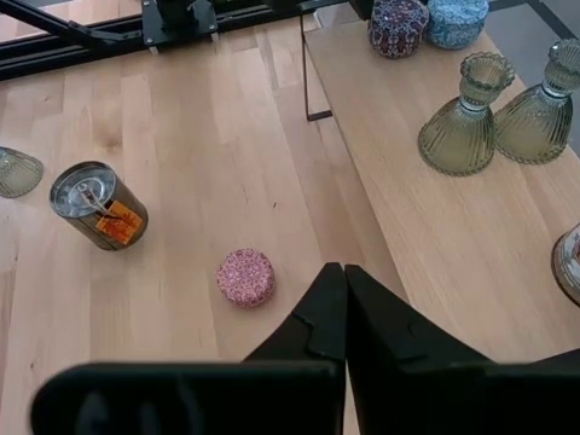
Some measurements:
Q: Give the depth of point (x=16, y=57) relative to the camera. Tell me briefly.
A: The depth of point (x=16, y=57) is 69 cm.
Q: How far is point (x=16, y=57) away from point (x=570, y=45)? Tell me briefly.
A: Straight-line distance, point (x=16, y=57) to point (x=570, y=45): 81 cm.
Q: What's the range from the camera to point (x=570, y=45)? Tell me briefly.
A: Point (x=570, y=45) is at a depth of 29 cm.
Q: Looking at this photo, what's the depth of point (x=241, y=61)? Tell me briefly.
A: Measured from the camera, point (x=241, y=61) is 65 cm away.
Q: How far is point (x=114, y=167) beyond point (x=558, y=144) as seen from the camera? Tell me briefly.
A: The front-to-back separation from point (x=558, y=144) back to point (x=114, y=167) is 24 cm.
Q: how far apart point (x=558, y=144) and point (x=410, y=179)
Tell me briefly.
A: The distance separating point (x=558, y=144) and point (x=410, y=179) is roughly 13 cm.
